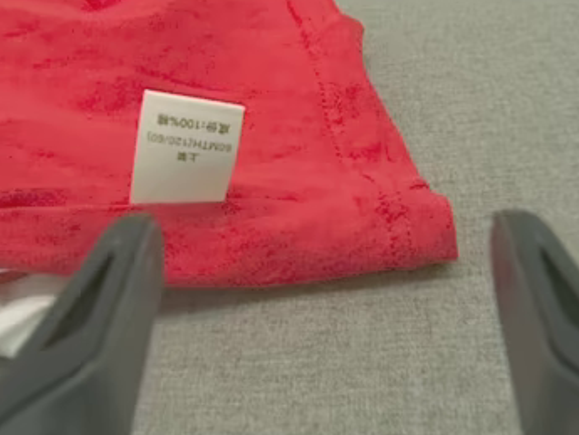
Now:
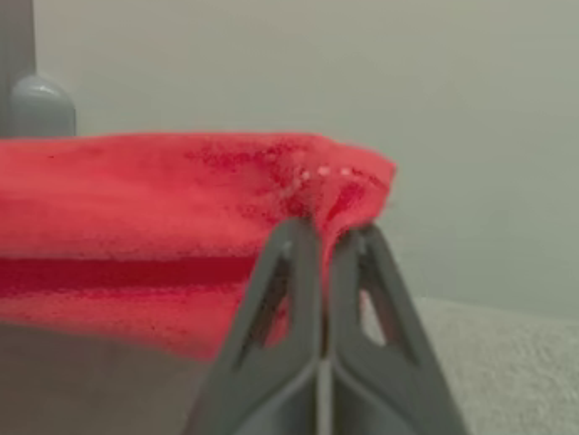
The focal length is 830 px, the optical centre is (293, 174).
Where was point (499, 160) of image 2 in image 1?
out of view
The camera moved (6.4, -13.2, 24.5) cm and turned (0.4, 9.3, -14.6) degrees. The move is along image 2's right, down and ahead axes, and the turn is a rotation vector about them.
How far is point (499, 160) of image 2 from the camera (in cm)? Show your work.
Match in image 1: out of view, so can't triangulate
Depth ≈ 49.5 cm
